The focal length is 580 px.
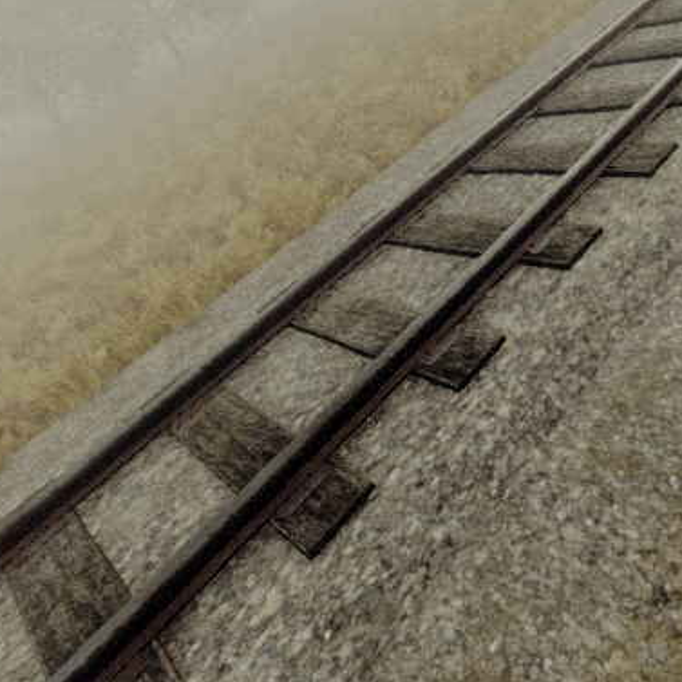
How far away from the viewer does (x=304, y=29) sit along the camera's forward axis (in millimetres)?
23827

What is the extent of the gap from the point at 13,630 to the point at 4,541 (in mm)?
653

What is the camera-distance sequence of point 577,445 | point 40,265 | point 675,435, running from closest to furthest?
point 675,435
point 577,445
point 40,265

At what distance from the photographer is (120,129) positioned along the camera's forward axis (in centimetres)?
2271

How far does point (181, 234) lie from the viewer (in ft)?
30.7

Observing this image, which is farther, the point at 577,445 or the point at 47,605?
the point at 47,605

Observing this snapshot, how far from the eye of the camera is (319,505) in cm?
319

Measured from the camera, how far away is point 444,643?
250cm

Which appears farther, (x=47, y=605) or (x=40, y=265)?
(x=40, y=265)

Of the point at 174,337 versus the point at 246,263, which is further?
the point at 246,263

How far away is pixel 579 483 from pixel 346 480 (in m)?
1.24

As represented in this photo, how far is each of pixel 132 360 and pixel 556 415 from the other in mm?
5050

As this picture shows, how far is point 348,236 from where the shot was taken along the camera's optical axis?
5.88m

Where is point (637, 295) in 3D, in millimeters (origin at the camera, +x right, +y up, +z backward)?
(1904, 293, -3442)

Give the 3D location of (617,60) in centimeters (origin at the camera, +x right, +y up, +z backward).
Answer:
(322, 327, -620)

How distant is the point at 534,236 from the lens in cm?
416

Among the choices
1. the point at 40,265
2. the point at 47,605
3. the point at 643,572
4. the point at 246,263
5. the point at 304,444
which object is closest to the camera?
the point at 643,572

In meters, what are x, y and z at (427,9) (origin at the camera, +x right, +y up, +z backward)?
(2.44, 9.11, -15.46)

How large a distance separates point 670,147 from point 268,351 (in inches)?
144

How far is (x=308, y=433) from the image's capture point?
11.2ft

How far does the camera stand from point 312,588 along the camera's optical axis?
2.88 m

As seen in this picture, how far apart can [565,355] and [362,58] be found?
40.4 ft

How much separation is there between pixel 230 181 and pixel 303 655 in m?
9.19
